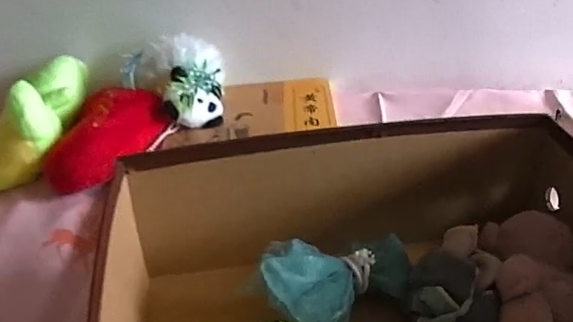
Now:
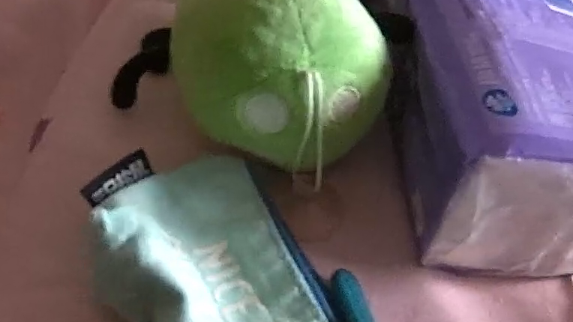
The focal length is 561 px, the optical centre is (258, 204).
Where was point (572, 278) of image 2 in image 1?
out of view
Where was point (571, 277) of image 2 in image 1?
out of view
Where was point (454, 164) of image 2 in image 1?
out of view
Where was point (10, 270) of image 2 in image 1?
out of view
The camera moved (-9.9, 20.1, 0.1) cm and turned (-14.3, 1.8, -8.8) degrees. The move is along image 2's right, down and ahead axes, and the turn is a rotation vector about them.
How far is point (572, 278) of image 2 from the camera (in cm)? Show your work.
Same point in image 1: out of view, so can't triangulate
Estimated depth ≈ 19.6 cm
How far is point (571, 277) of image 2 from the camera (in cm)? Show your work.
Same point in image 1: out of view, so can't triangulate
Estimated depth ≈ 19.6 cm
